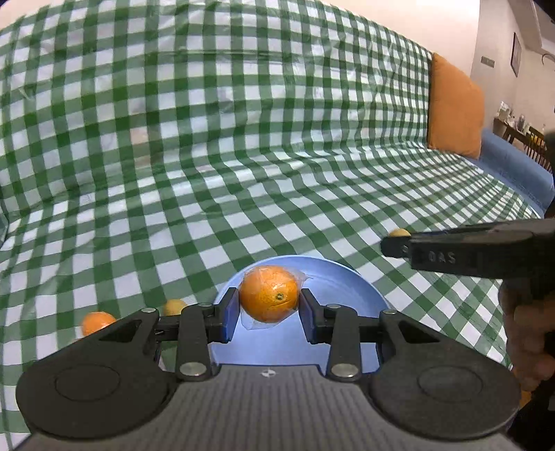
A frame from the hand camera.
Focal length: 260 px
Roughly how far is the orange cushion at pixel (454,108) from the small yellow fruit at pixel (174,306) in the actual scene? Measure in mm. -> It comes to 1252 mm.
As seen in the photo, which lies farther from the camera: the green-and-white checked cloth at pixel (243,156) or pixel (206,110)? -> The farther one is the green-and-white checked cloth at pixel (243,156).
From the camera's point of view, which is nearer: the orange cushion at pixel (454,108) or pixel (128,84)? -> Pixel (128,84), it seems.
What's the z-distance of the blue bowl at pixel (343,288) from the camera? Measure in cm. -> Maybe 31.3 cm.
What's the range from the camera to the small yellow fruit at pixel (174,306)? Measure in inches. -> It's roughly 10.3 in from the lens.
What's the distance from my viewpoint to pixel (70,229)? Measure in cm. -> About 33.9 cm.
